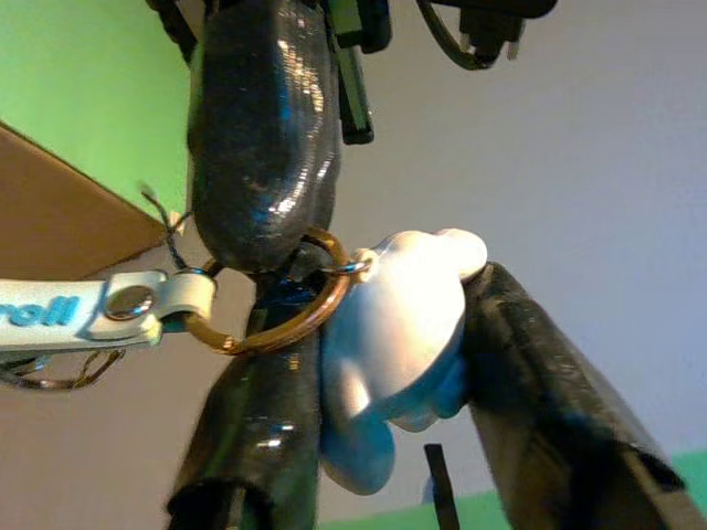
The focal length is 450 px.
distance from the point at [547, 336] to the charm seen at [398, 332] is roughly 2.2 centimeters
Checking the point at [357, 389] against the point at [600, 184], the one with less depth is the point at [357, 389].
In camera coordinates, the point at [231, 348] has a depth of 6.8 centimeters.
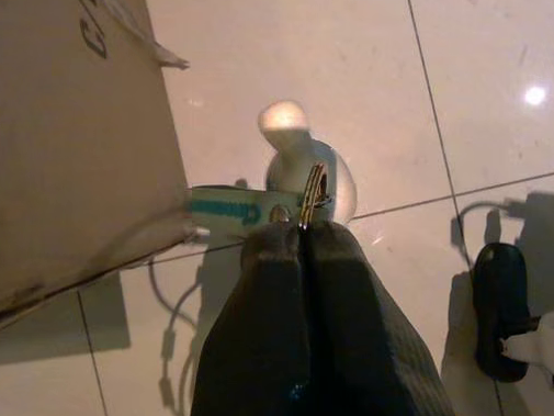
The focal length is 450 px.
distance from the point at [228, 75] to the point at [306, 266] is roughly 58.7 centimeters
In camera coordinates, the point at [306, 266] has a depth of 7.8 centimeters.
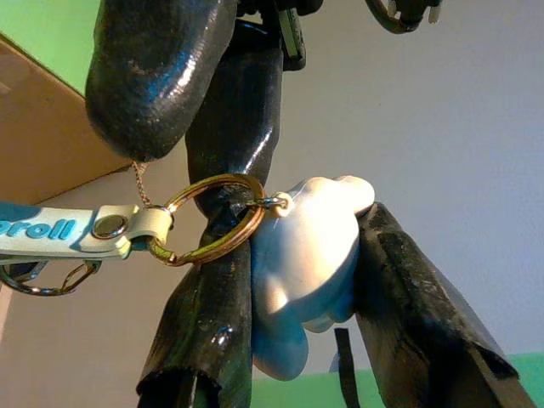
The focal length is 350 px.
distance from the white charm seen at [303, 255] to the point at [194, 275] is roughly 2.3 centimeters
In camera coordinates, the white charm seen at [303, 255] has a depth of 7.3 centimeters.
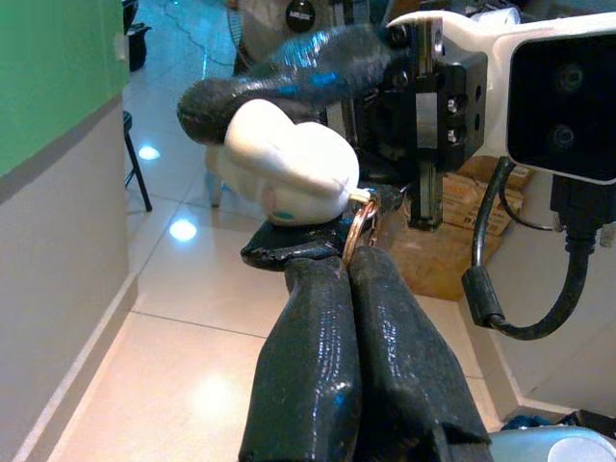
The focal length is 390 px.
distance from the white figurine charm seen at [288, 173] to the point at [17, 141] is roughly 54.3 centimeters
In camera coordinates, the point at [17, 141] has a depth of 48.4 centimeters.
